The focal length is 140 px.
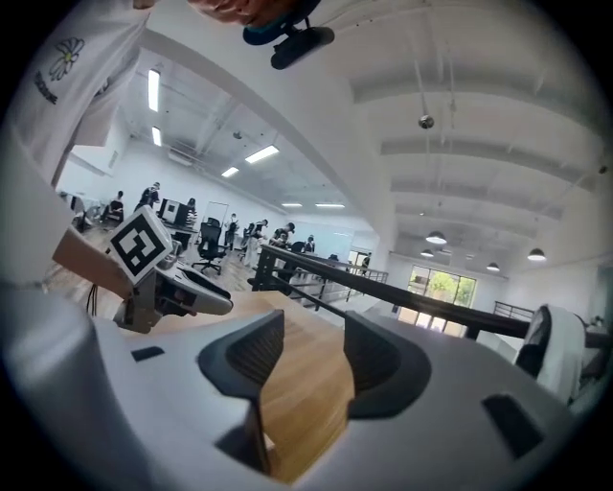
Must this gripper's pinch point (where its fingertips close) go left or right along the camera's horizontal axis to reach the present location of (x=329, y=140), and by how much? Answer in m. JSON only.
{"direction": "right", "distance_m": 0.259}

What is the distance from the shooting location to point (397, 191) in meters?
3.570

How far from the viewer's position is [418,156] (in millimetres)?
2382

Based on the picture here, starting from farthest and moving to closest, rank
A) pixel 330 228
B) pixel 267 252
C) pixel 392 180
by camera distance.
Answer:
1. pixel 330 228
2. pixel 392 180
3. pixel 267 252

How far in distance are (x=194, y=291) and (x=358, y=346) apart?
194 mm

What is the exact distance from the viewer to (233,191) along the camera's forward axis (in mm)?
5256

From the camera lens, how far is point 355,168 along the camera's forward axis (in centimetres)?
215.9

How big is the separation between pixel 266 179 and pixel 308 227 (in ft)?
8.659

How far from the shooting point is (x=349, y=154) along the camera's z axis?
6.366 feet

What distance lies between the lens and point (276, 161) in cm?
417.1

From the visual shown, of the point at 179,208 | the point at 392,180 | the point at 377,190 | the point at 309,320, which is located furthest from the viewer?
the point at 392,180

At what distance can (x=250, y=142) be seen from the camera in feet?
11.254

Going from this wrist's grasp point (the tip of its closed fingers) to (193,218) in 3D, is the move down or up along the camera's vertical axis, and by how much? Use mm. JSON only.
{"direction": "up", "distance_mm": 561}

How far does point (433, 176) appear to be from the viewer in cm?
270.2

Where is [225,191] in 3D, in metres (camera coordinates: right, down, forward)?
(-3.291, -1.921, 5.103)

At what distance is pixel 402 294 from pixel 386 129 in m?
3.057

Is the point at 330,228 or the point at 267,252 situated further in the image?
the point at 330,228

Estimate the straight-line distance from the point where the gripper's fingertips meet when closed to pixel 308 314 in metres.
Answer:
0.691

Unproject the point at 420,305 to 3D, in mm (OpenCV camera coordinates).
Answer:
(497, 293, 517)

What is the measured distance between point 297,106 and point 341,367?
1.906 m

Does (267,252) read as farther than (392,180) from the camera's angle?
No

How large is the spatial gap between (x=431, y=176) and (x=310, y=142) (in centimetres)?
331.6

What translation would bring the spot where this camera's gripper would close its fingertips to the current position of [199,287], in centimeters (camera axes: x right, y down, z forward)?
(-14.3, 1.2, 5.9)

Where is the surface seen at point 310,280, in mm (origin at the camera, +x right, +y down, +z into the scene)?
(37, 678, 2345)

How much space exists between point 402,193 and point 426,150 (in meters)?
1.657

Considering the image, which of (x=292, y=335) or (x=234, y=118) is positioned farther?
(x=234, y=118)

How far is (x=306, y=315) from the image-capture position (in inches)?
26.67
